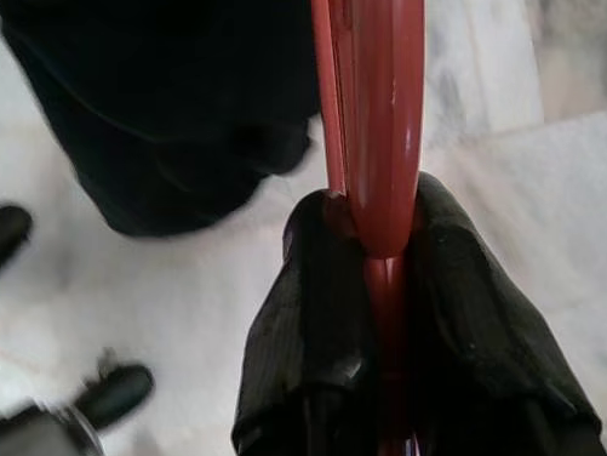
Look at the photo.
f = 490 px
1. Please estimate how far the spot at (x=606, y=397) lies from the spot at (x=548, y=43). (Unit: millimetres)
636 millimetres
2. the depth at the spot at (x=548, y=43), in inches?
35.0 inches
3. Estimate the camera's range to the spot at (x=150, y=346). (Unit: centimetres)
70.0 centimetres
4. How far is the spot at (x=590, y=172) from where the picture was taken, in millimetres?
867 millimetres
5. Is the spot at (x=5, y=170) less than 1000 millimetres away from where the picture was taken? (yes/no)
Yes
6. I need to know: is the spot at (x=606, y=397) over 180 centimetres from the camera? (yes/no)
No
